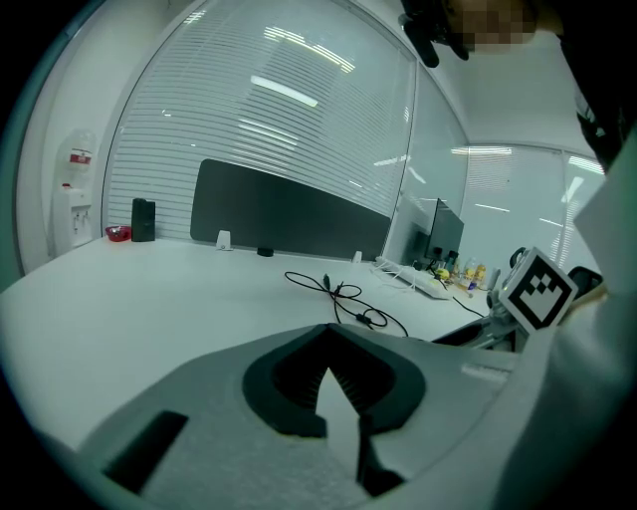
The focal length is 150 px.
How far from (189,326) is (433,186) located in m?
1.351

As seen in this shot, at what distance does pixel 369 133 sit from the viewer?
542 millimetres

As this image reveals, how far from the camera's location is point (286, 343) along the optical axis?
0.257 ft

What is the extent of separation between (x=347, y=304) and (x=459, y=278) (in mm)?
856

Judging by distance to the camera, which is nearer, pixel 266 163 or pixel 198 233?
pixel 198 233

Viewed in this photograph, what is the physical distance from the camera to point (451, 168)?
967mm

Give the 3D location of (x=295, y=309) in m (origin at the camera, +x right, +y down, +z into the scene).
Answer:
(-0.043, 0.097, 0.243)

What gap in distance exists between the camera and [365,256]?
693 millimetres

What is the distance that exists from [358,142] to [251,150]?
1.392 ft

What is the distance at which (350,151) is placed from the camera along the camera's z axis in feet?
1.742

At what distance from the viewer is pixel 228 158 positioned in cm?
36.0

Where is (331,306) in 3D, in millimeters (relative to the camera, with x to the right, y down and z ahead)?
(22, 105, 280)

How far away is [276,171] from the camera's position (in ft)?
1.434

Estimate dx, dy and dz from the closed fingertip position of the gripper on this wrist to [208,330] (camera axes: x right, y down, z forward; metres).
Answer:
(-0.144, 0.041, 0.035)

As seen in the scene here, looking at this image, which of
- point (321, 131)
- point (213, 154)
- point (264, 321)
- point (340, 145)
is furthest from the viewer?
point (340, 145)

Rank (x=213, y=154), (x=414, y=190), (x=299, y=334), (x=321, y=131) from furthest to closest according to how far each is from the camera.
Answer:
(x=414, y=190), (x=321, y=131), (x=213, y=154), (x=299, y=334)

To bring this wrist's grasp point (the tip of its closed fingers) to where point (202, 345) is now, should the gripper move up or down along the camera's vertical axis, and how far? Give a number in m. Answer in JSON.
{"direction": "down", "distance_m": 0.048}

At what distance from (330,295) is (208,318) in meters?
0.229

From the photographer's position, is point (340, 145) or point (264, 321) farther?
point (340, 145)

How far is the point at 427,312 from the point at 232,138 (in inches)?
28.99

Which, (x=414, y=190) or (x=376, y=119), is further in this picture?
(x=414, y=190)

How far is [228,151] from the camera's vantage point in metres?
0.353

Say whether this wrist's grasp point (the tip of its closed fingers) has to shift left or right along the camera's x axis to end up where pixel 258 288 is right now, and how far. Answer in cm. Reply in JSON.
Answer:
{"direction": "left", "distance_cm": 12.7}

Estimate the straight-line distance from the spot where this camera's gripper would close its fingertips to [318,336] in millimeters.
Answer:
20

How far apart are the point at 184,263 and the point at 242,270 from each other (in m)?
0.132

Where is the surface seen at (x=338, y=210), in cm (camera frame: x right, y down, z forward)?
(6.9, -15.7, 55.2)

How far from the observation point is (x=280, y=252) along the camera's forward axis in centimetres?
50.8
